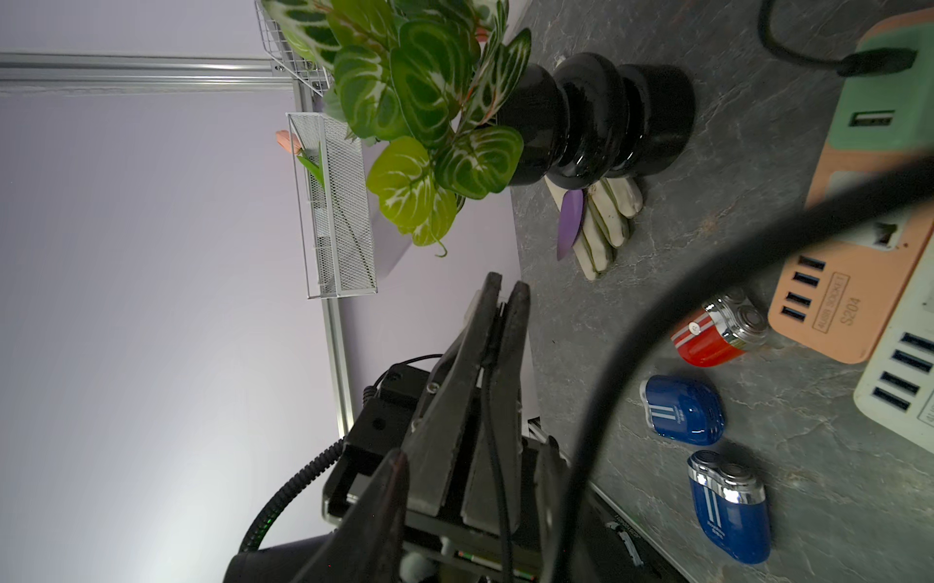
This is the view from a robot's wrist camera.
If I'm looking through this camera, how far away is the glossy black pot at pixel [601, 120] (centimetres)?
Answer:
25.6 centimeters.
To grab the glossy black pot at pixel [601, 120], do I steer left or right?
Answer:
Right.
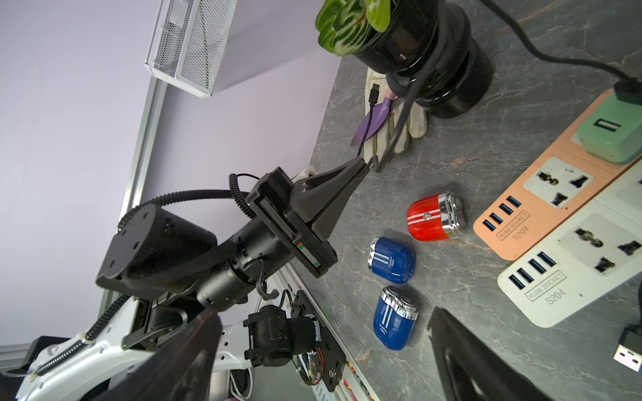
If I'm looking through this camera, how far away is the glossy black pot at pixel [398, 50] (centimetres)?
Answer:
23.1 centimeters.
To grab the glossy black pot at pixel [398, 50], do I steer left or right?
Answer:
Right.
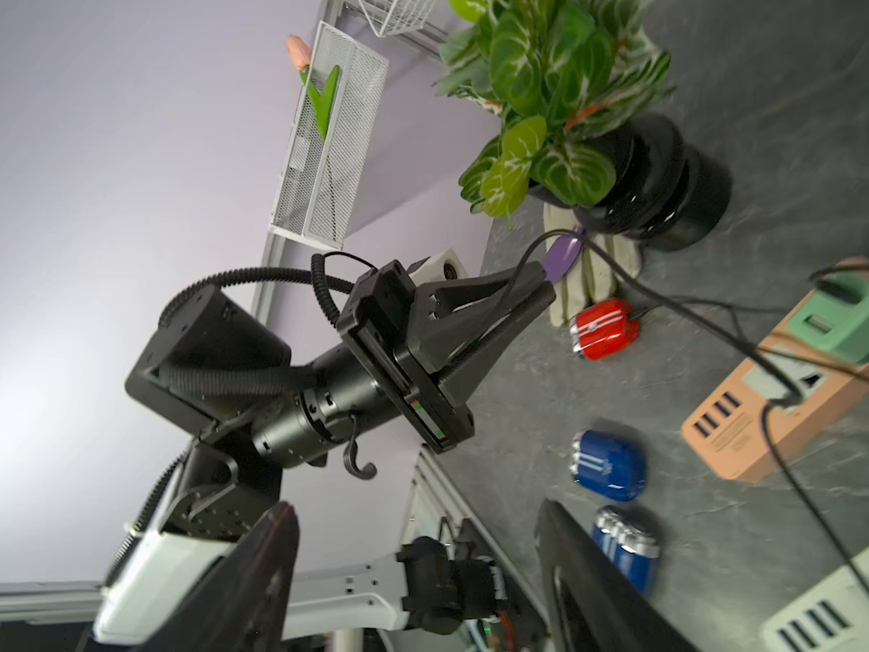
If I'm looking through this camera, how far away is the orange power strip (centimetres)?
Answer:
27.9 centimeters.
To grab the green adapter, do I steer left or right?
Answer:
Right.
